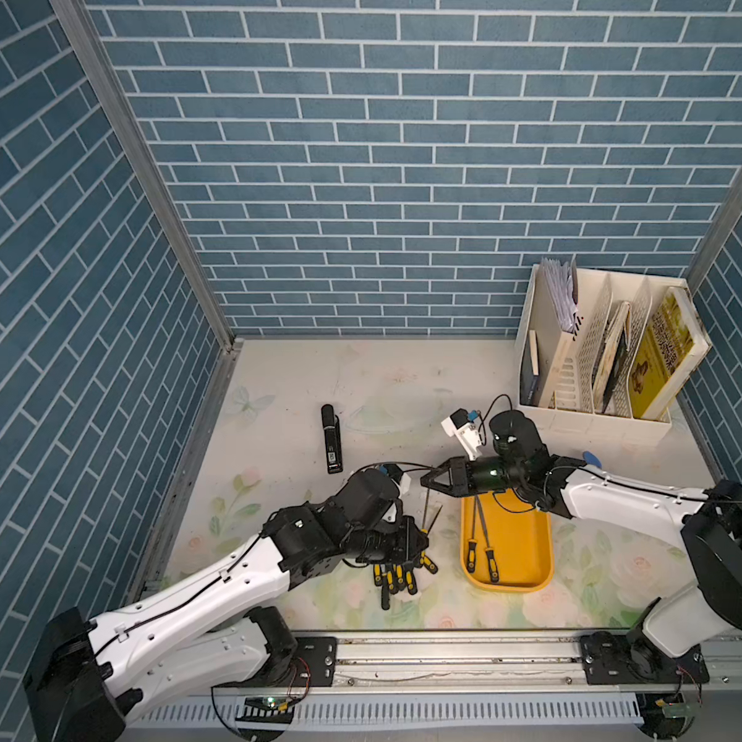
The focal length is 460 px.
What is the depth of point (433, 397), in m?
1.116
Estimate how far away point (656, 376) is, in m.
0.974
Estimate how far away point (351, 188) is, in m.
0.949
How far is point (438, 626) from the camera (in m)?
0.789
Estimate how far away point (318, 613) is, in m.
0.806
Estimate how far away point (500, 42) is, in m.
0.751
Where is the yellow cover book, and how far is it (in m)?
(677, 345), 0.901 m
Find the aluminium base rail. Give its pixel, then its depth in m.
(729, 683), 0.734 m
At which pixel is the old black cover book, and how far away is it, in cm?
(608, 378), 103.9 cm
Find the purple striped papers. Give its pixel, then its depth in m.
(561, 276), 0.936 m
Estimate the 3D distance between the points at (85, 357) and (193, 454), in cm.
36.9
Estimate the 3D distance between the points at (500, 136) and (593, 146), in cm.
18.7
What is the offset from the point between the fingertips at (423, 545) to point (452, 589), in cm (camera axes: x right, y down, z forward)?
5.2, 11.0, 8.1
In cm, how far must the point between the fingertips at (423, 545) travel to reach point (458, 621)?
17.2
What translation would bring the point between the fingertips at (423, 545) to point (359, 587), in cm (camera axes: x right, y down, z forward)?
-11.8, 10.6, 8.3
